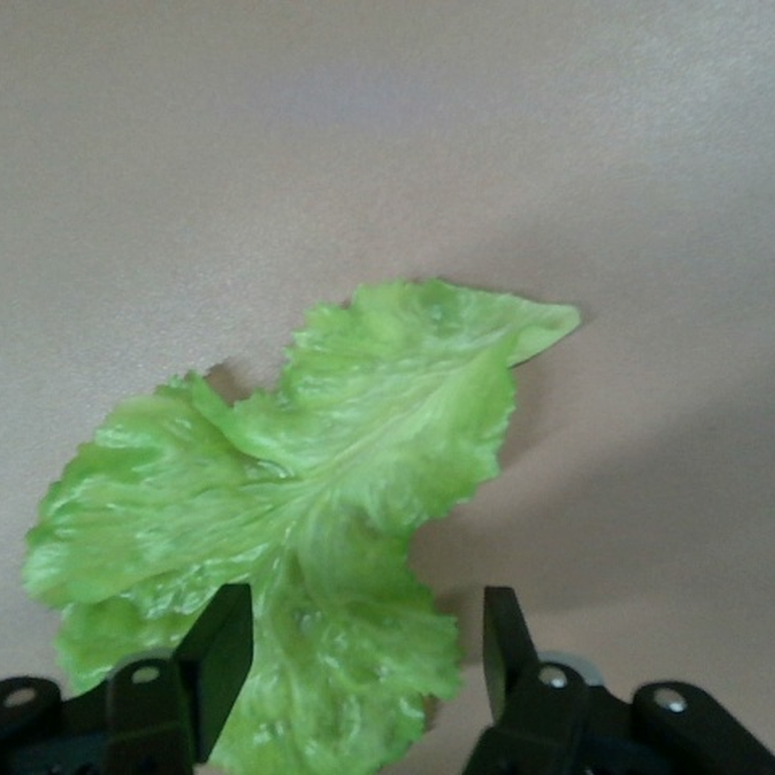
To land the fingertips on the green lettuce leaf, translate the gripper 1.9 cm left, 3.4 cm up and 0.1 cm back.
